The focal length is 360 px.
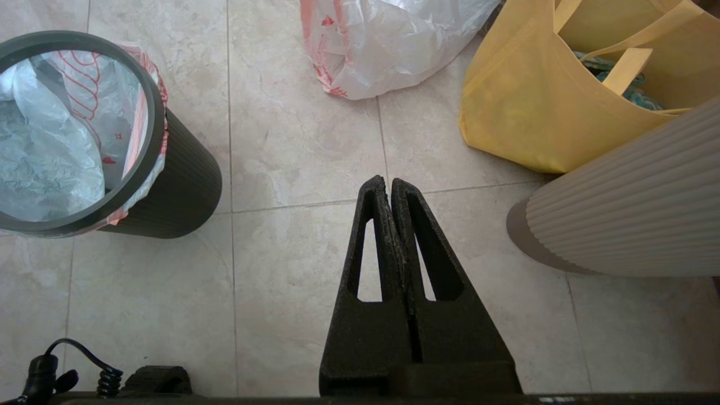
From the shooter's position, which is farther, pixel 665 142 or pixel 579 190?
pixel 579 190

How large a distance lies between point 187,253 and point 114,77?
327mm

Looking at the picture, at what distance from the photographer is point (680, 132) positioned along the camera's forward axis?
0.326 meters

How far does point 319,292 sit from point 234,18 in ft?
1.988

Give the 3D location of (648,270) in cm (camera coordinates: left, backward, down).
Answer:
(-35.7, -44.9, 8.4)

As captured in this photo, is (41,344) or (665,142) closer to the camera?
(665,142)

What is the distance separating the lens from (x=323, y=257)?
0.675 metres

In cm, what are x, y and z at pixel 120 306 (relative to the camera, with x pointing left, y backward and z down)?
(44.1, -65.4, 18.9)

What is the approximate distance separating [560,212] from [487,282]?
0.213m

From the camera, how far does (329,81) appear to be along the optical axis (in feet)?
2.391

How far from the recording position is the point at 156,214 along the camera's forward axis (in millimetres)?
530

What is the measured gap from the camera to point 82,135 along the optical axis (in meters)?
0.496

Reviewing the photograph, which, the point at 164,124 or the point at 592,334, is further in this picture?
the point at 592,334

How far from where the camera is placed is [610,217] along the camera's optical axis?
1.369 ft

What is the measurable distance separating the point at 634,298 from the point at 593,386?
177 millimetres

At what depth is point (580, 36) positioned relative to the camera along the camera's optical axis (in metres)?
0.528

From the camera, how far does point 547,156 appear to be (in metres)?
0.565
